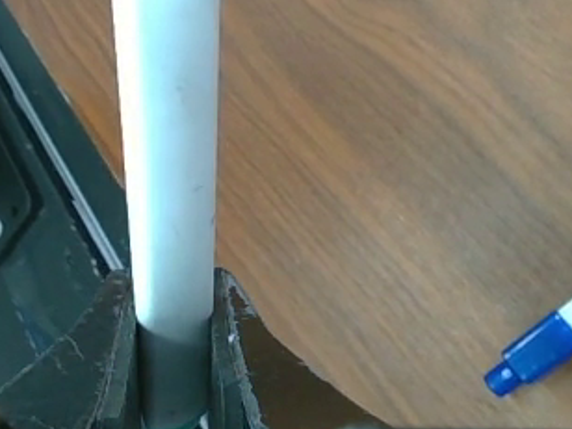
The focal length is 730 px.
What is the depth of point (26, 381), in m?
0.09
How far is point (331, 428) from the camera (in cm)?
7.4
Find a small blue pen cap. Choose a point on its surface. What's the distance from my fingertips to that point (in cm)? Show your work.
Where the fingertips would meet: at (176, 285), depth ≈ 14.9 cm
Small blue pen cap: at (567, 329), depth ≈ 22.4 cm
Ahead = object depth − fingertip depth = 22.4 − 14.9 = 7.5 cm
Right of the fingertips ≈ 12.0 cm
Down from the fingertips ≈ 2.3 cm
Straight-line distance = √(ahead² + right² + down²) = √(7.5² + 12.0² + 2.3²) = 14.3 cm
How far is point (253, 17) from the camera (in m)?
0.34
